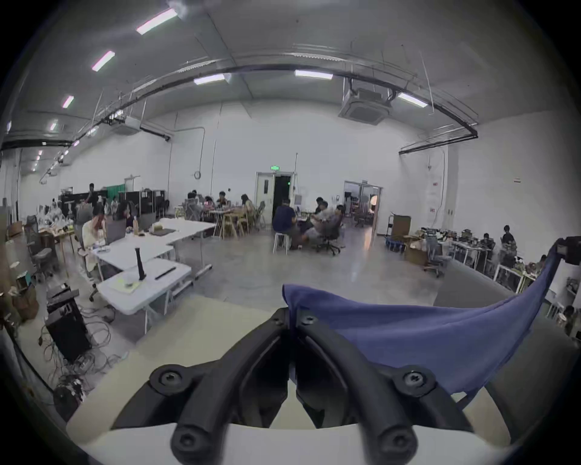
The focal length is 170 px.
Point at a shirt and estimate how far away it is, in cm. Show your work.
Pixel: (285, 213)
Endpoints: (280, 232), (287, 205)
Apparent span = √((287 − 280)² + (232 − 205)²) = 28 px
Actual span ≈ 58.8 cm
Depth = focal length × actual span / apparent span = 170 × 58.8 / 28 = 357.0 cm
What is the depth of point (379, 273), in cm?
318.6
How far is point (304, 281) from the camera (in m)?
2.725
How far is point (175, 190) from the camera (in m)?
6.722
